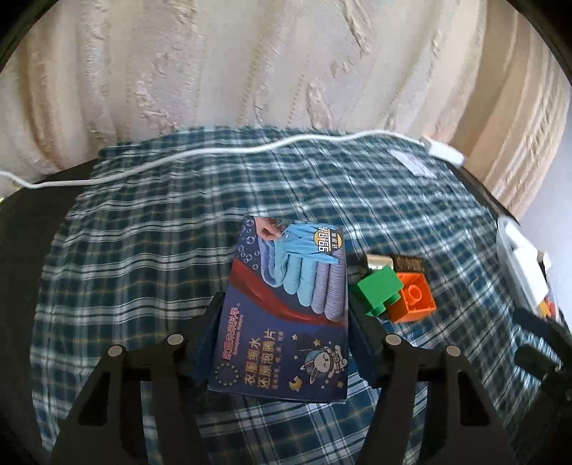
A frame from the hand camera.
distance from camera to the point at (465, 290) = 16.2 centimetres.
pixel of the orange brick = (413, 302)
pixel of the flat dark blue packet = (286, 307)
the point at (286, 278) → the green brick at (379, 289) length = 5.9 centimetres.
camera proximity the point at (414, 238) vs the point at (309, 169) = The point at (414, 238).
